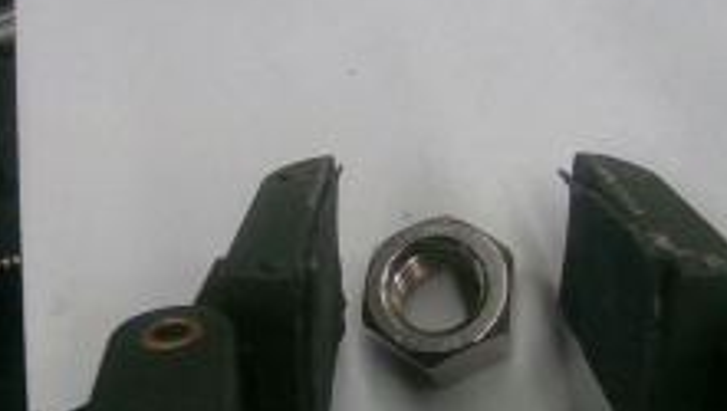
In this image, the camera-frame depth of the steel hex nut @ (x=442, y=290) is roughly 4.3 in.
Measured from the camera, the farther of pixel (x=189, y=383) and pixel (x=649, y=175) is pixel (x=649, y=175).
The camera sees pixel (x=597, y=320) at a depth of 3.3 in.
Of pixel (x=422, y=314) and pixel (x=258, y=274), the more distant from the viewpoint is pixel (x=422, y=314).
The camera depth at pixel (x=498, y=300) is 3.7 in.
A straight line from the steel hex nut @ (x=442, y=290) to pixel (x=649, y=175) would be 1.4 in long.
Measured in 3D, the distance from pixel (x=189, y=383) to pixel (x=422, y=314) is 2.0 in.
